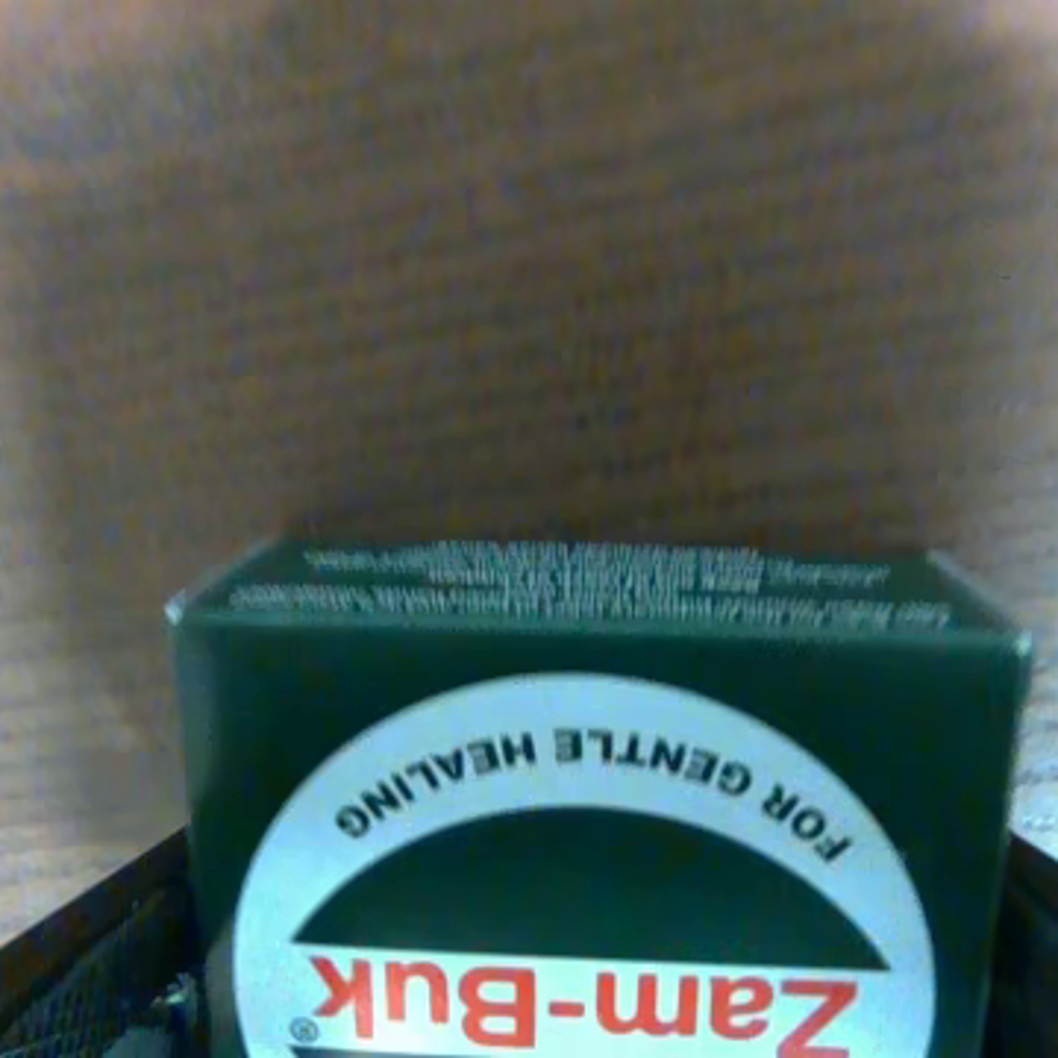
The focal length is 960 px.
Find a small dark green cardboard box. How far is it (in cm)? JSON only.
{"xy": [603, 774], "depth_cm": 6.6}
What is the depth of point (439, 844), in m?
0.07
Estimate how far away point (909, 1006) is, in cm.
6.9
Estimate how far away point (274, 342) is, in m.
0.09
